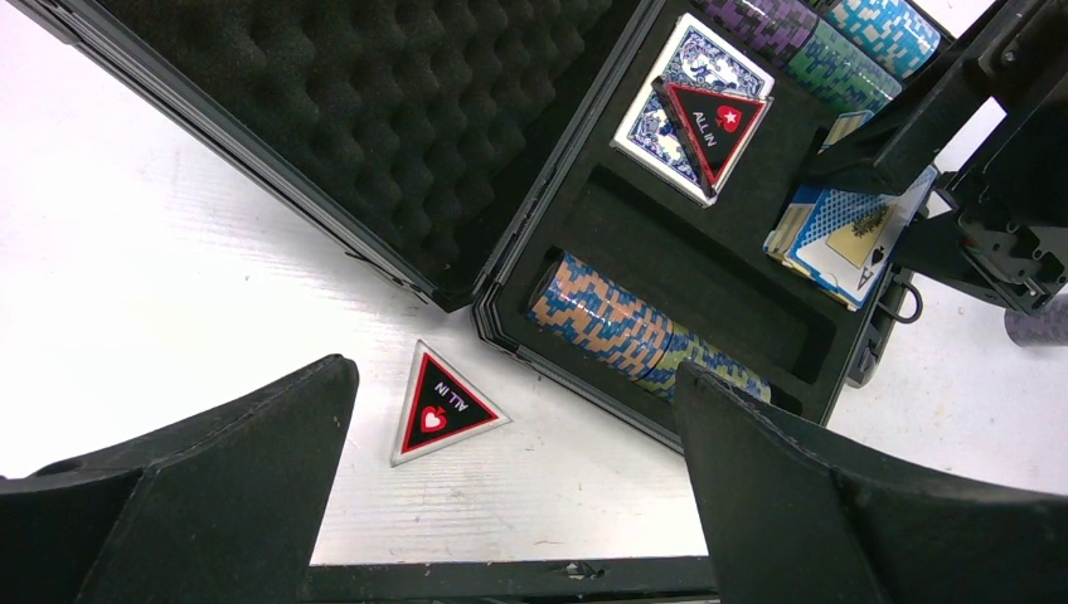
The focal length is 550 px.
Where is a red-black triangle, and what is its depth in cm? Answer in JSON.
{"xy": [450, 412], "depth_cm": 30.6}
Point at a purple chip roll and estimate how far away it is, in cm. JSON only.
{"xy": [772, 24], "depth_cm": 30.6}
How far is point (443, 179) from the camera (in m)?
0.249
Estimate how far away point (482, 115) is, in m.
0.255
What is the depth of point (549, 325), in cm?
26.8
